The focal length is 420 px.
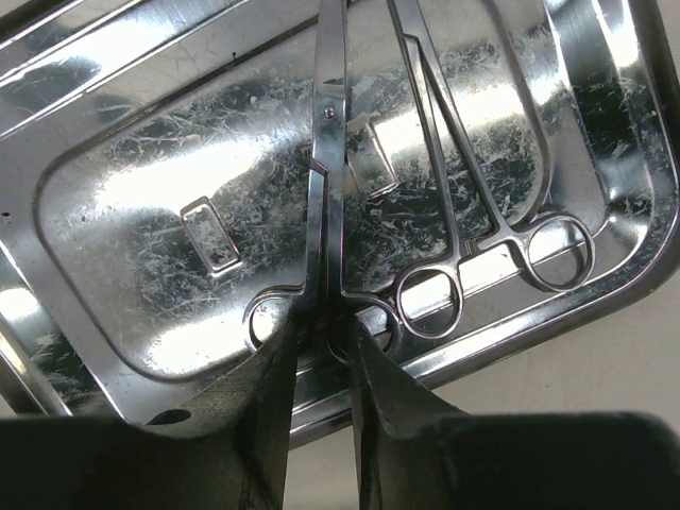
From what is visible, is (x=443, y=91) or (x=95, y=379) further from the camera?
(x=95, y=379)

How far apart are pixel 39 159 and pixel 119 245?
0.124ft

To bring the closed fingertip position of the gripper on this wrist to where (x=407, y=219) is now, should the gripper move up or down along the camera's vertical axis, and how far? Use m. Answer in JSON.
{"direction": "up", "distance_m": 0.038}

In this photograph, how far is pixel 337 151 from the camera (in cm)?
13.7

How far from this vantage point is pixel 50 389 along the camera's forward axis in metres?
0.157

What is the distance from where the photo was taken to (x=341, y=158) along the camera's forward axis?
0.138 metres

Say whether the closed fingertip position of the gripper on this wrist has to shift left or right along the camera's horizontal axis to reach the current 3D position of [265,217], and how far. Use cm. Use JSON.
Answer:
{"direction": "left", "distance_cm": 2.0}

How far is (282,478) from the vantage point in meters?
0.114

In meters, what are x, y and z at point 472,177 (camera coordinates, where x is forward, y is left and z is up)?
(0.138, -0.042, 0.027)

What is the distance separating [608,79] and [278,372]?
5.31 inches

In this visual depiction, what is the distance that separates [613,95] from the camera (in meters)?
0.132

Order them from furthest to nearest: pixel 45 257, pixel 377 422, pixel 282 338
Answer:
pixel 45 257, pixel 282 338, pixel 377 422

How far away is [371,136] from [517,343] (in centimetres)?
9.1

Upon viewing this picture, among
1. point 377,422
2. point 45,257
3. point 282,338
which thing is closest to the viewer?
point 377,422

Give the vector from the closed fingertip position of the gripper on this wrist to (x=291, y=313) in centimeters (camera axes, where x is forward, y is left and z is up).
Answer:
(0.1, 1.2, 0.4)

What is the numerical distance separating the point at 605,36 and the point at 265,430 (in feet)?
0.489

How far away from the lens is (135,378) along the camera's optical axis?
157 mm

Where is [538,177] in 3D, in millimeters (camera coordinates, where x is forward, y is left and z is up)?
(138, -64, 27)

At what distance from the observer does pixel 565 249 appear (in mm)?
143

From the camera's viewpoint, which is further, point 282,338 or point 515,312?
point 515,312

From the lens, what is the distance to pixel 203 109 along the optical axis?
0.135 metres

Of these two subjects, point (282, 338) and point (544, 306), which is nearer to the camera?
point (282, 338)

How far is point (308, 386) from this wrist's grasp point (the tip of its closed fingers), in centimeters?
2.6

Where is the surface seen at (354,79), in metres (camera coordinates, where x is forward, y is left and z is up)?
(0.132, -0.002, 0.057)

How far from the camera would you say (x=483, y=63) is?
0.427 ft

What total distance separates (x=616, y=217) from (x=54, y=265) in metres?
0.198

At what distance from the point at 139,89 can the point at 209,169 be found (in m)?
0.033
